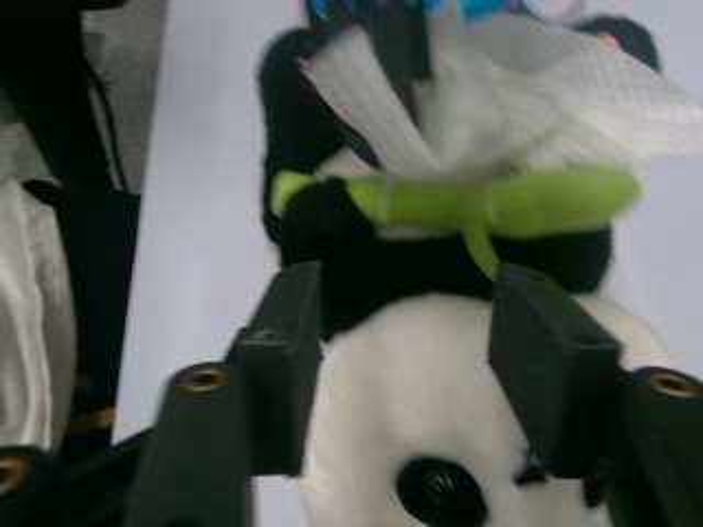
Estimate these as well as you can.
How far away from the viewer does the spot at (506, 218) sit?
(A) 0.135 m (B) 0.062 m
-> A
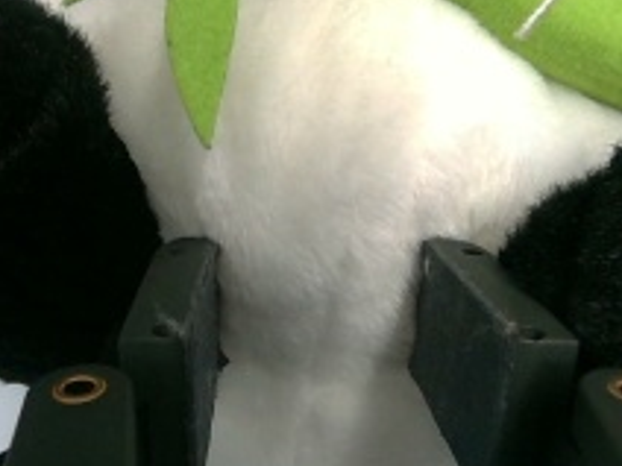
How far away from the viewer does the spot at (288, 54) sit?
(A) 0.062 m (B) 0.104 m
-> B
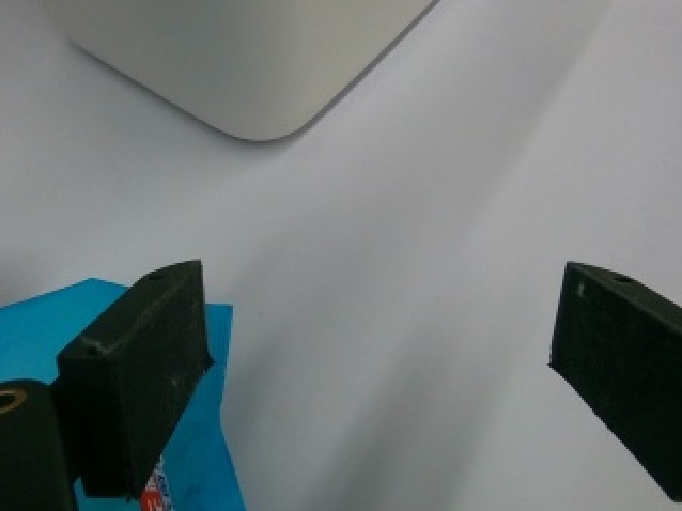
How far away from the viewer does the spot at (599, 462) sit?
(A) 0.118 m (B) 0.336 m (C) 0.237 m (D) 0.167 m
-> D
